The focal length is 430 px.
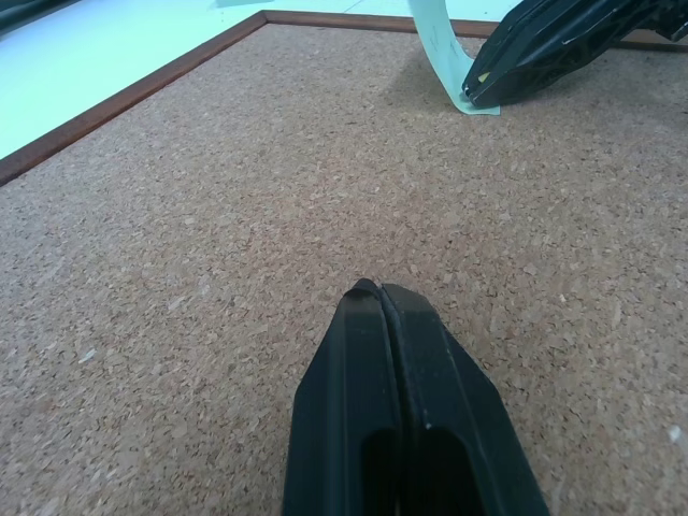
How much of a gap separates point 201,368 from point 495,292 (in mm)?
77

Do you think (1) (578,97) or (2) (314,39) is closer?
(1) (578,97)

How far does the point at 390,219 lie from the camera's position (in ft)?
0.438

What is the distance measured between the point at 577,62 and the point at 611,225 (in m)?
0.076

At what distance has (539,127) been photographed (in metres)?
0.159

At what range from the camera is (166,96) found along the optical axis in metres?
0.220

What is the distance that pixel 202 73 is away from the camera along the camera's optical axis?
0.236 m

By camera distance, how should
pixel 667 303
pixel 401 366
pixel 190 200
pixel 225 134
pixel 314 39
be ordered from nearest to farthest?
pixel 401 366, pixel 667 303, pixel 190 200, pixel 225 134, pixel 314 39

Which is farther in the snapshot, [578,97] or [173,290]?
[578,97]

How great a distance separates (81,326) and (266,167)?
83 mm

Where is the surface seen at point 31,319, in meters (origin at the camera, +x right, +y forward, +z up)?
(-0.091, 0.122, -0.017)

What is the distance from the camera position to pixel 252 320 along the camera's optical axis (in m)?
0.112

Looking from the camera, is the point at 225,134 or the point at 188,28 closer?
the point at 225,134

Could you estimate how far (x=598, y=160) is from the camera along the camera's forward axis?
14.2 cm

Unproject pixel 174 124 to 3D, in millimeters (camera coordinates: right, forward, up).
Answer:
(-79, 196, 64)

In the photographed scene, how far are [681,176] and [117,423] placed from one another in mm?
175

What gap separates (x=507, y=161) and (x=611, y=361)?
7.8 centimetres

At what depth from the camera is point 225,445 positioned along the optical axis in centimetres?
9.0

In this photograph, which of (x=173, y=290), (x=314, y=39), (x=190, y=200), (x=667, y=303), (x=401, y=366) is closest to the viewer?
(x=401, y=366)

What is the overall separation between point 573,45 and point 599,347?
4.56 inches

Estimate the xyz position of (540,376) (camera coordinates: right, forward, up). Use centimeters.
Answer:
(4.3, 9.3, -2.6)

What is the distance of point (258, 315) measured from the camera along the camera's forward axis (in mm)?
113

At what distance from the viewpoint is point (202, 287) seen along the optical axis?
0.123 m
